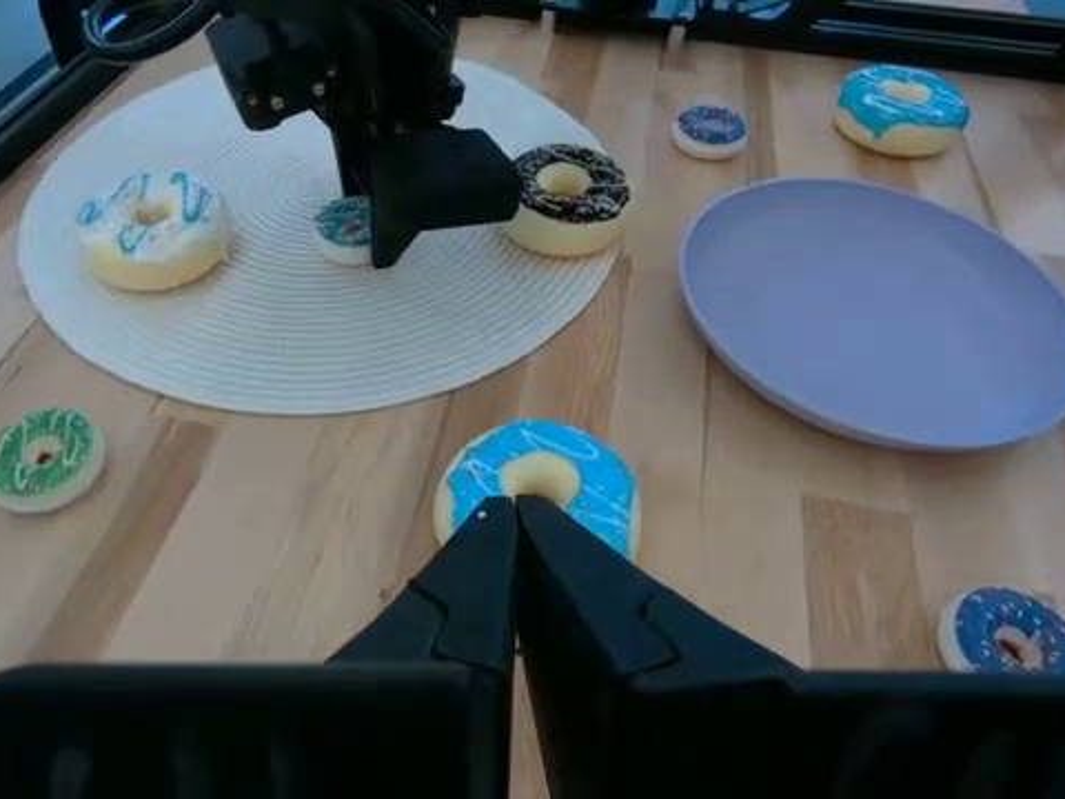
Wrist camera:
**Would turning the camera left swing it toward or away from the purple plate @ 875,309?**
away from

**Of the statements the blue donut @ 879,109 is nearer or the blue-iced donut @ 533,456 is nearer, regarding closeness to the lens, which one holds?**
the blue-iced donut is nearer

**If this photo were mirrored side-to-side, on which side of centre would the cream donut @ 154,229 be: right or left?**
right

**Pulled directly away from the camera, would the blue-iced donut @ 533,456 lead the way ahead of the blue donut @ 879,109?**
no

